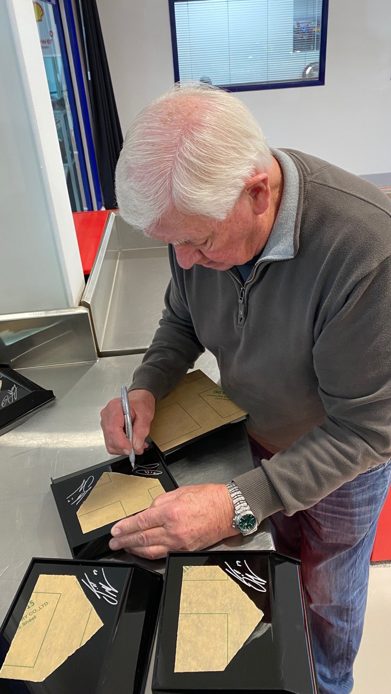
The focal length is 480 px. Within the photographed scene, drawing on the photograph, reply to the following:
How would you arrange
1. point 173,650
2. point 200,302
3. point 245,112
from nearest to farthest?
point 173,650 < point 245,112 < point 200,302

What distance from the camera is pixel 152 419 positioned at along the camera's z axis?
3.24ft

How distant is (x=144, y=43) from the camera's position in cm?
464

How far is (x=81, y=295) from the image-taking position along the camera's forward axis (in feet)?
4.79

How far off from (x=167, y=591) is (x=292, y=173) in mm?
661

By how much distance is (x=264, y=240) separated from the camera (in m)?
0.82

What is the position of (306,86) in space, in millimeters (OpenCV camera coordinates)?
(1129, -2657, 4898)

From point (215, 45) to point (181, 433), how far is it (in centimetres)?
498

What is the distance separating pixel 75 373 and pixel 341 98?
4.86 m

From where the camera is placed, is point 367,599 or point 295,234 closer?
point 295,234

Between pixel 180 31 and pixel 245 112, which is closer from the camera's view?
pixel 245 112

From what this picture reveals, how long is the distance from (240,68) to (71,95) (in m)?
1.88

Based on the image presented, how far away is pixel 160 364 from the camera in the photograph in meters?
1.08

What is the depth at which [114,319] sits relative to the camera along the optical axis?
1644mm

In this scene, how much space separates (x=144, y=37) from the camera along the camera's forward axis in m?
4.61

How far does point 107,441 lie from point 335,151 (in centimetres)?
519

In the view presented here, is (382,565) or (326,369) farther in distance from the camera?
(382,565)

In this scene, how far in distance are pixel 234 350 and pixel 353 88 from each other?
497 cm

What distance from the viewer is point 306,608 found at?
2.14ft

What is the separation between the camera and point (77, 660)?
599 millimetres

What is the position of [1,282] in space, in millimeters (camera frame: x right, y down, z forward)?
(-547, -182, 1362)

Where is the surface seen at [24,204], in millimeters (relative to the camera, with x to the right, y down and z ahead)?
(-448, -373, 1265)

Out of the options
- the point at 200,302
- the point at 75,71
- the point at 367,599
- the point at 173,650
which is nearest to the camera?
the point at 173,650
